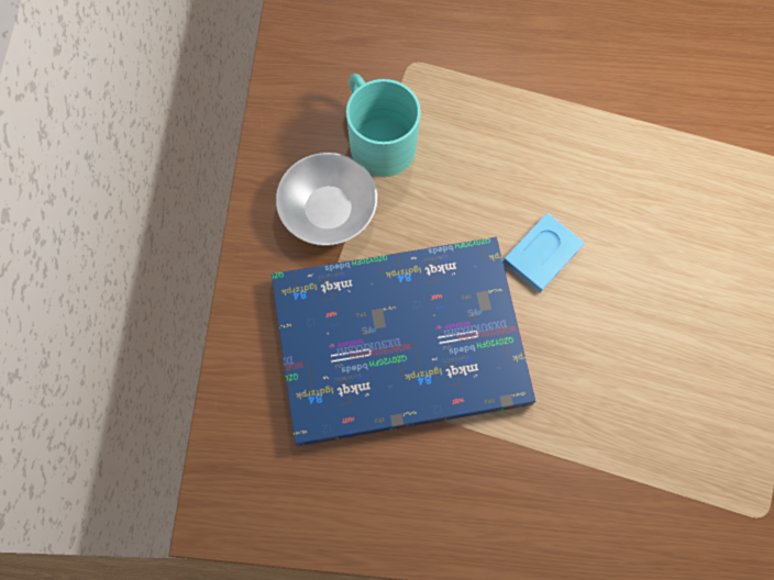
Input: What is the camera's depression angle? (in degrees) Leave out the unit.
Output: 72
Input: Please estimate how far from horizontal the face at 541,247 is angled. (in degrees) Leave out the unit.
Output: 0
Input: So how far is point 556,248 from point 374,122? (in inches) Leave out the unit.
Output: 10.6
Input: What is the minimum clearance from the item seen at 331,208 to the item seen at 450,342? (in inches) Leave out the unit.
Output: 0.8
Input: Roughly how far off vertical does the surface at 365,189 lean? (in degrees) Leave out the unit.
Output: 46
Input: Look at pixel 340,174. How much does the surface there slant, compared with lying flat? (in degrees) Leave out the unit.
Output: 38
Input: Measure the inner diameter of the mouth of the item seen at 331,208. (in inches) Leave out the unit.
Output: 4.4
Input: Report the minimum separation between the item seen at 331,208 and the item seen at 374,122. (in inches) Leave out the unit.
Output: 0.2
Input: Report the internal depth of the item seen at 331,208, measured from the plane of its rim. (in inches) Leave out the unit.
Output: 1.0
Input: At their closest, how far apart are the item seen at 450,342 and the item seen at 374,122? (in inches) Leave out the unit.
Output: 4.1
